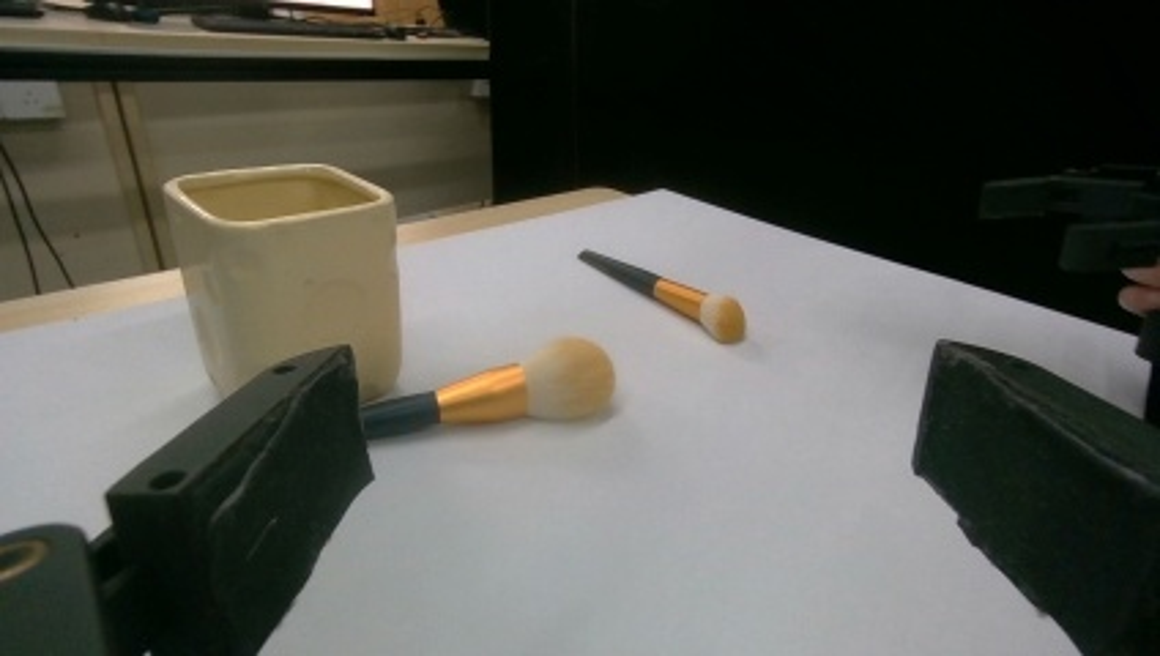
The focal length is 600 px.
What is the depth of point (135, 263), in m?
1.295
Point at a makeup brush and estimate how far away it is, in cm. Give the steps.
Location: (556, 386)
Endpoints: (395, 436), (610, 364)
Apparent size = √((610 − 395)² + (436 − 364)²) = 227 px
True size ≈ 11.6 cm
Distance from the camera = focal length × true size / apparent size = 600 × 11.6 / 227 = 30.7 cm
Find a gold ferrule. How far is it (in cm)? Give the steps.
Location: (480, 400)
Endpoints: (438, 406), (527, 388)
Apparent size = √((527 − 438)² + (406 − 388)²) = 91 px
True size ≈ 4.5 cm
Distance from the camera = focal length × true size / apparent size = 600 × 4.5 / 91 = 29.7 cm
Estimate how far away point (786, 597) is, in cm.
23.4
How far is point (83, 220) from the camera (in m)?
1.193
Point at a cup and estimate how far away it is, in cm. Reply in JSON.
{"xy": [283, 228], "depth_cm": 24.0}
